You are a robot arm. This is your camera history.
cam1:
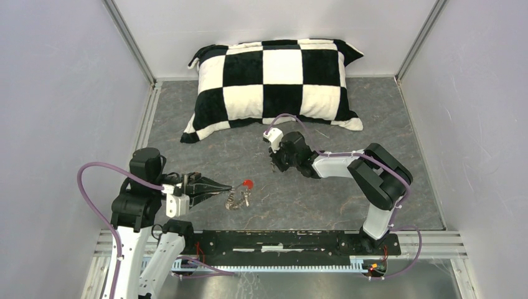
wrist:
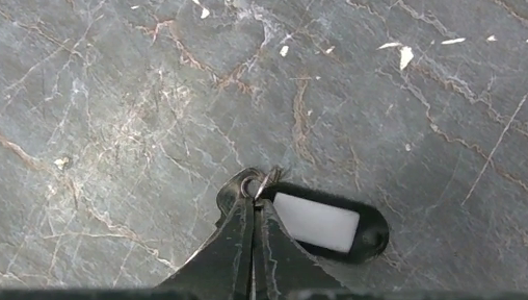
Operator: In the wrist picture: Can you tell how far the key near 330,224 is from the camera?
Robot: 15.2 cm
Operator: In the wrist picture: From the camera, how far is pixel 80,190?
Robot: 16.0 cm
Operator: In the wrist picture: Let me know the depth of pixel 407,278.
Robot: 15.6 cm
